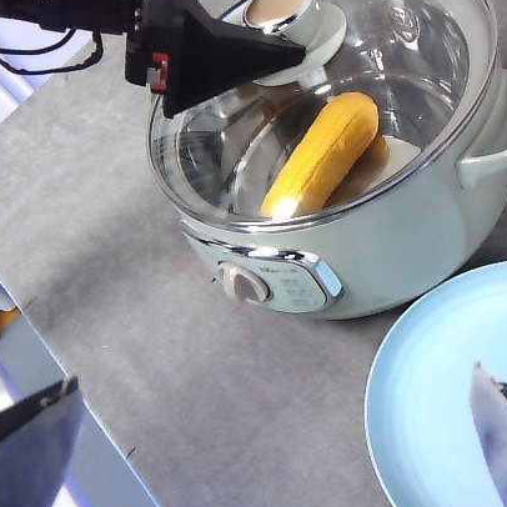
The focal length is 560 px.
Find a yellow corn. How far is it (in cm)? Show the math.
Pixel: (325, 154)
Edge pixels: (300, 143), (344, 178)
Size in the image = sqrt((344 - 300)^2 + (178 - 143)^2) = 56 px
True size: about 4.3 cm
Distance = focal length * true size / size in the image = 560 * 4.3 / 56 = 43.0 cm
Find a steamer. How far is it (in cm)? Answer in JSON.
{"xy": [374, 242], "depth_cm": 33.3}
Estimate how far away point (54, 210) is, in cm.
63.8
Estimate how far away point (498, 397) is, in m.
0.096
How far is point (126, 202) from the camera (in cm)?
59.7
